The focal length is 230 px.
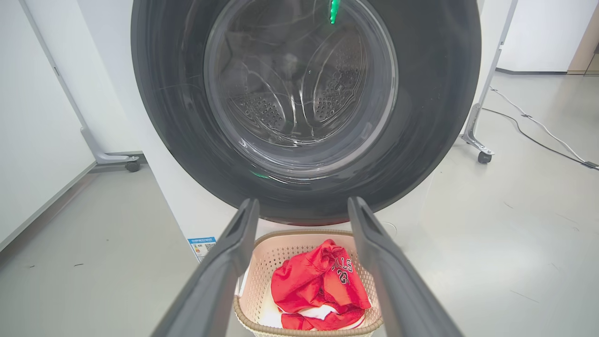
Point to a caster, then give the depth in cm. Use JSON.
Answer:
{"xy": [132, 166], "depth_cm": 102.0}

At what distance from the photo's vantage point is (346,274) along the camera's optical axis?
45.8 cm

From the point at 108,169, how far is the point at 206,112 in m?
0.994

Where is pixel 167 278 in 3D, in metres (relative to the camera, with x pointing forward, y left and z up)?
(0.594, 0.355, -0.256)

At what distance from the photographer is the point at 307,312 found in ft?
1.476

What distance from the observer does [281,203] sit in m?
0.438

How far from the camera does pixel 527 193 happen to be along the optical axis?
2.716ft

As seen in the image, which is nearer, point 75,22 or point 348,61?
point 348,61

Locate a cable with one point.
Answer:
(538, 126)

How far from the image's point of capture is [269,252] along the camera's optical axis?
0.526 m

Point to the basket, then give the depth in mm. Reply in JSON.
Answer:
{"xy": [281, 238], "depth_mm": 523}

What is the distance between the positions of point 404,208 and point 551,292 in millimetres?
415

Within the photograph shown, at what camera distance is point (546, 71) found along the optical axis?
95.45 inches

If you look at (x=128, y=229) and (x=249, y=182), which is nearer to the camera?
(x=249, y=182)

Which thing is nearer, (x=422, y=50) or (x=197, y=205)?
(x=422, y=50)

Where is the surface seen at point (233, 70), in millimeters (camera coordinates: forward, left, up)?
(370, 112, 182)

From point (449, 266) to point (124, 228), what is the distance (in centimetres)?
100.0

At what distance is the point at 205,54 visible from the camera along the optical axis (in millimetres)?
338

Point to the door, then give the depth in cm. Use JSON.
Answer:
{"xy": [164, 117], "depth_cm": 34.4}

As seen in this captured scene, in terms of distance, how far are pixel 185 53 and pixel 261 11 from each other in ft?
0.405

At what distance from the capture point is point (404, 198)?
50.4 cm
